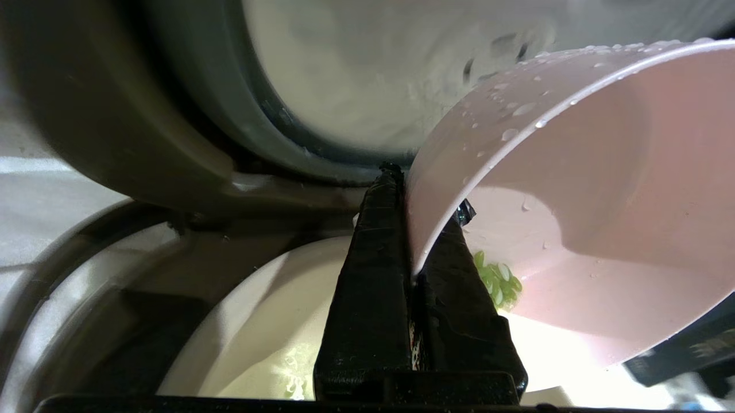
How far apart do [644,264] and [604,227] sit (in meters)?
0.02

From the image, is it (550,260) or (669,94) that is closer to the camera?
(669,94)

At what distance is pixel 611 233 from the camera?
0.564 feet

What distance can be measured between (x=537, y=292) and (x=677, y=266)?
0.06 metres

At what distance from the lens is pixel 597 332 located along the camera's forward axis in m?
0.17

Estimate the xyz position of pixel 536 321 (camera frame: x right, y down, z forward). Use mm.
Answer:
(80, 53, 179)

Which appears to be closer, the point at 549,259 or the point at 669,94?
the point at 669,94

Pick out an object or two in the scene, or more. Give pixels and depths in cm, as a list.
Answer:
- bowl (573, 201): 16.7 cm

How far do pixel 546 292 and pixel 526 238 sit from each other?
30 mm

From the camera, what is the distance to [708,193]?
0.481 ft

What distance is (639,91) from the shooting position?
5.20 inches

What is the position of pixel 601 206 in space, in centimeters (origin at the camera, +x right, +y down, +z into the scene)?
(10.5, -0.3, 16.8)

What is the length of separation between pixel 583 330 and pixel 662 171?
0.08 metres

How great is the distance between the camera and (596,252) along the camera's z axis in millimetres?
175

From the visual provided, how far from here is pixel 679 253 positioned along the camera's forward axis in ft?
0.52

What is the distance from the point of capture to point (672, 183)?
0.15m

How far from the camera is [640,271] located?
0.544 feet
